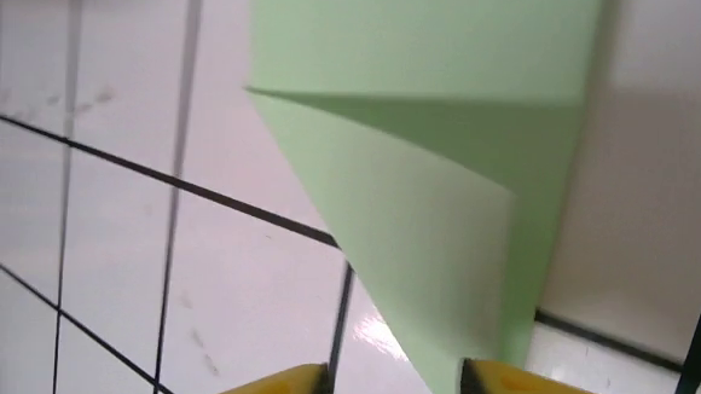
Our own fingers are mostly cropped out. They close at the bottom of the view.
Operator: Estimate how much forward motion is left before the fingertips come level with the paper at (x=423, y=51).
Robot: 81 mm.
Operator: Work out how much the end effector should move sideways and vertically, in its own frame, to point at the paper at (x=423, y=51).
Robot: Right by 9 mm, up by 52 mm.
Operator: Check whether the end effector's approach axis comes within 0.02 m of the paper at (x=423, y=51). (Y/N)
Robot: N.
